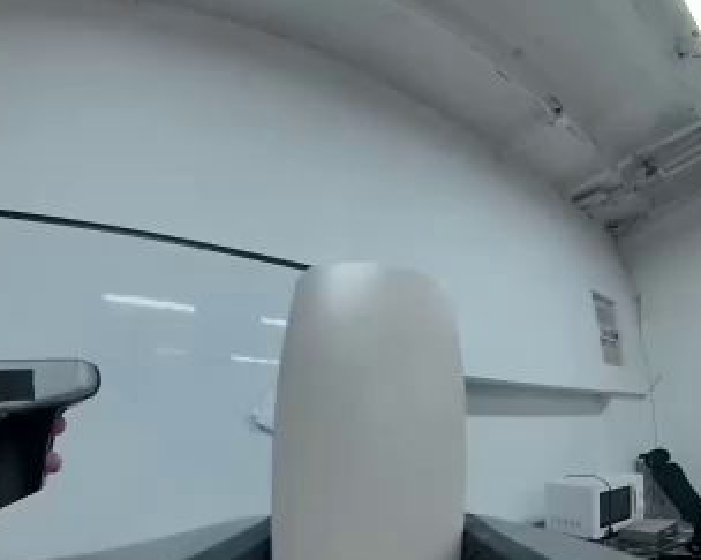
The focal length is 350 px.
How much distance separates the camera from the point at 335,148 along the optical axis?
5.025ft

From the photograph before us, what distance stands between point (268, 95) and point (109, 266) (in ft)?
3.384

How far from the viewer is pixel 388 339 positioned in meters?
0.082

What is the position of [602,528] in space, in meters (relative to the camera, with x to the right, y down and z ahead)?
(1.085, 1.015, 1.020)

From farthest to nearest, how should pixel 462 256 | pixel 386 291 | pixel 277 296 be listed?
pixel 462 256
pixel 277 296
pixel 386 291

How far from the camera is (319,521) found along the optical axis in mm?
66

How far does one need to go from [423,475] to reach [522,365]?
1747 millimetres

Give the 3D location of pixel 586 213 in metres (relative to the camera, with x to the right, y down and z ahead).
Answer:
(2.019, -0.659, 2.704)

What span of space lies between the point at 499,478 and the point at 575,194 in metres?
2.315

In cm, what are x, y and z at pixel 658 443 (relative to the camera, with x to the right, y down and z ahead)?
(254.3, 122.5, 203.7)

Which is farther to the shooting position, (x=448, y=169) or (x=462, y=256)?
(x=448, y=169)

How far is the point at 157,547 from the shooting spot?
0.056 metres

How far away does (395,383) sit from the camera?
0.255 feet

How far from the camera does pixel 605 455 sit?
1.873 m

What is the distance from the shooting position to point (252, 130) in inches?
53.06

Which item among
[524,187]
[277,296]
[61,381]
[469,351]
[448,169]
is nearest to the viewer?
[61,381]

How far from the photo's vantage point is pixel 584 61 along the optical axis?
180.9 cm

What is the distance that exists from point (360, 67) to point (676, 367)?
3176 mm

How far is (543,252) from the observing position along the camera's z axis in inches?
81.27

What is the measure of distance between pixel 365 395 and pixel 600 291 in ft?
9.589

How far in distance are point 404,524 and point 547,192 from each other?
2.878 meters

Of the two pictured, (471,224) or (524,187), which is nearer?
(471,224)

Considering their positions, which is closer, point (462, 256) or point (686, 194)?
point (462, 256)
